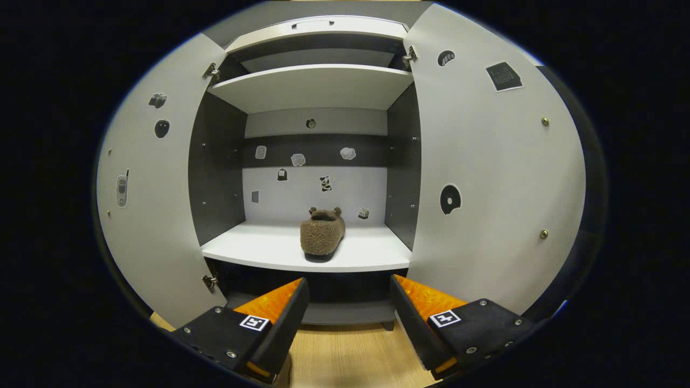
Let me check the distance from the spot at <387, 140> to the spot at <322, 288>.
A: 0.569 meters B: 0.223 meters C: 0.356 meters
A
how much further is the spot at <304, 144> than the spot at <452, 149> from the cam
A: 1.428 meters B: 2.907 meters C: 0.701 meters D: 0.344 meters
D
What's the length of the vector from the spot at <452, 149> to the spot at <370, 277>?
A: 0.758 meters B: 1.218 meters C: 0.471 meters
C
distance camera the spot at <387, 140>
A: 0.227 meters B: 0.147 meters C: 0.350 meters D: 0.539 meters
D
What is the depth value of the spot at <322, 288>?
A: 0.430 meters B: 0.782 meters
A
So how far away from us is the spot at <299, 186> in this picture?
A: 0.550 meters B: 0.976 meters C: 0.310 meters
A
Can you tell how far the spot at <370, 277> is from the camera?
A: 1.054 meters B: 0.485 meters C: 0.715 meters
B
